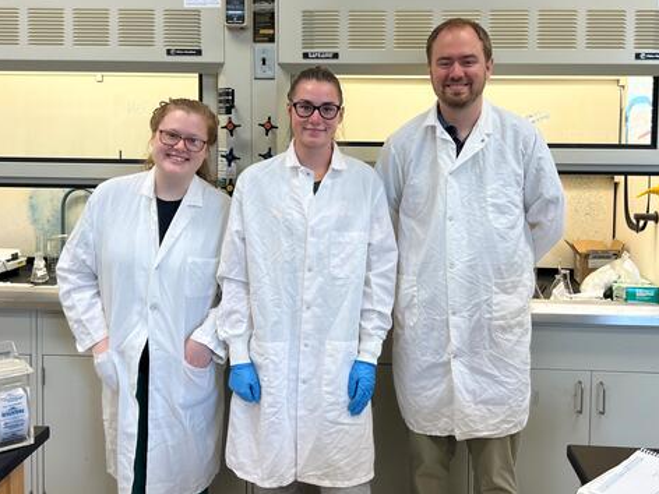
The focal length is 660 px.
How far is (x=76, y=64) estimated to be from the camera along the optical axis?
2.41 metres

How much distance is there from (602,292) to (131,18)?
6.61ft

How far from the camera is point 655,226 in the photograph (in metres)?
2.52

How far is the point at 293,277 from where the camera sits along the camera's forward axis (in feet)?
5.90

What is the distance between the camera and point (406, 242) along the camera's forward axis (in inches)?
77.1

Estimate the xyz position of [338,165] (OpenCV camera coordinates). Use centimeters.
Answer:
(3, -23, 184)

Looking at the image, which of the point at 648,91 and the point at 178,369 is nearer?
the point at 178,369

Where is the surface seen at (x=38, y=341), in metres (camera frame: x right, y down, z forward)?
(-1.06, 0.34, 2.40)

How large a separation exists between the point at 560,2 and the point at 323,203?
118cm

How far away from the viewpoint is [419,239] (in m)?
1.93

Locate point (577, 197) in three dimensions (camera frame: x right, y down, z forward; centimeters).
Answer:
(101, -20, 269)

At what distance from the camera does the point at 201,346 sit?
75.8 inches

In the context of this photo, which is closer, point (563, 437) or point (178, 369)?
point (178, 369)

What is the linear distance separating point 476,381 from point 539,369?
536 mm

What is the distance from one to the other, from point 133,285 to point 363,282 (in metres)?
0.67

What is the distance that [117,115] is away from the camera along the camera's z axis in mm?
2696

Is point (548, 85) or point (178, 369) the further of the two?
point (548, 85)

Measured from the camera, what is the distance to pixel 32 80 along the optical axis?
275 centimetres

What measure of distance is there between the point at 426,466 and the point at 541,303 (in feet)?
2.56

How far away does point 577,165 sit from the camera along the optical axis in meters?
2.39

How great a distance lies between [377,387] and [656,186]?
1308mm
